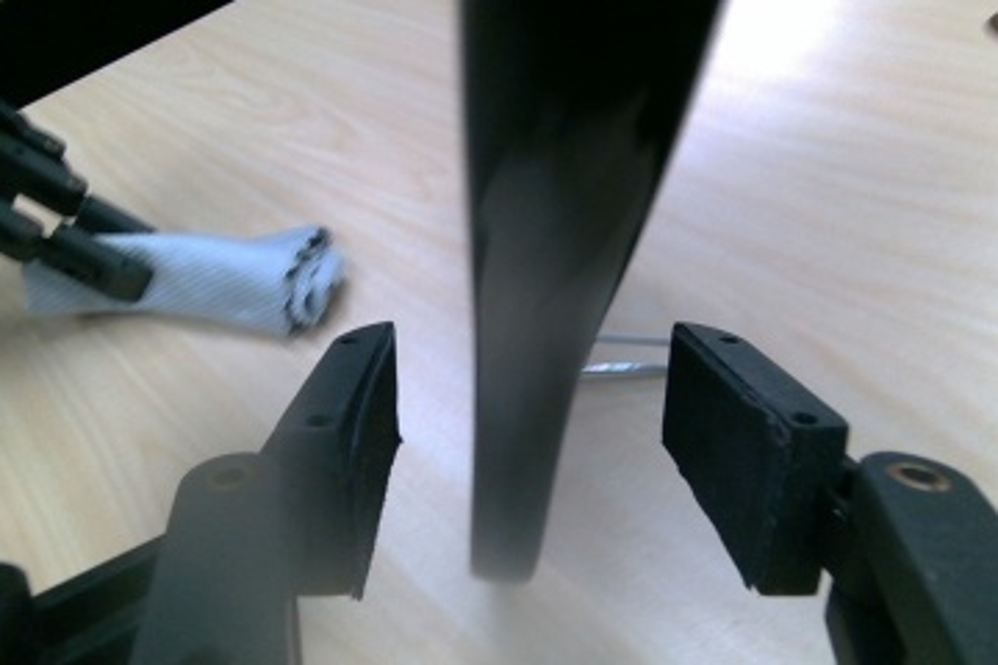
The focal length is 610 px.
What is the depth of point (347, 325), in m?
0.253
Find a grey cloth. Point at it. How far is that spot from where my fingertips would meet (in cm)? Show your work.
Where the fingertips would meet: at (526, 367), depth ≈ 11.2 cm
Grey cloth: at (256, 284), depth ≈ 24.7 cm
Forward = object depth - fingertip depth = 24.7 - 11.2 = 13.5 cm
Right of the fingertips ≈ -10.0 cm
Down from the fingertips ≈ -2.6 cm
Straight-line distance = √(forward² + right² + down²) = √(13.5² + (-10.0)² + (-2.6)²) = 17.0 cm
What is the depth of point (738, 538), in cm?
8.3
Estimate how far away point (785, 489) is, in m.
0.073
